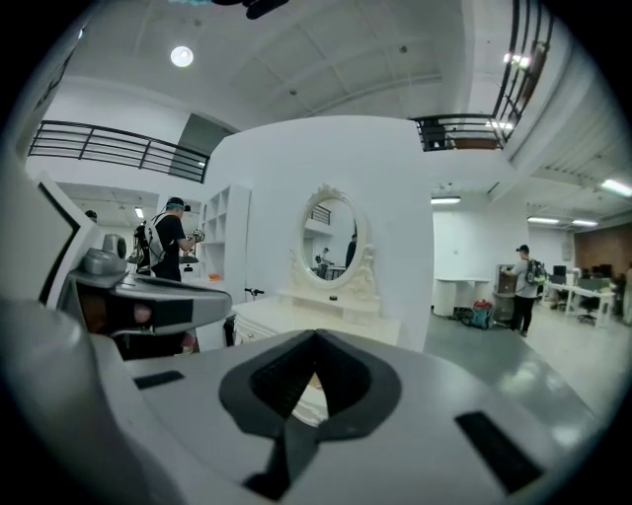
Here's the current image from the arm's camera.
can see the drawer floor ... false
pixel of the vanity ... <316, 318>
